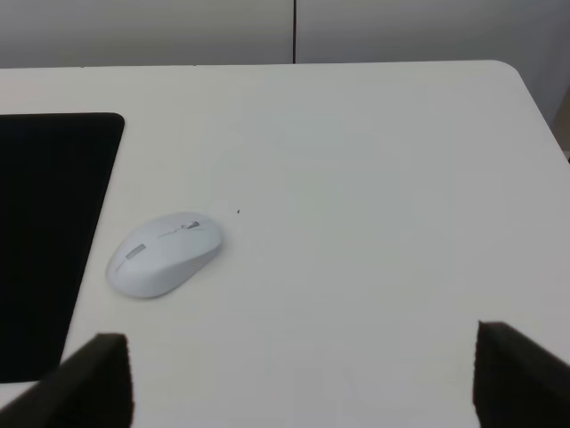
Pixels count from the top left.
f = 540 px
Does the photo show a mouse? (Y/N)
Y
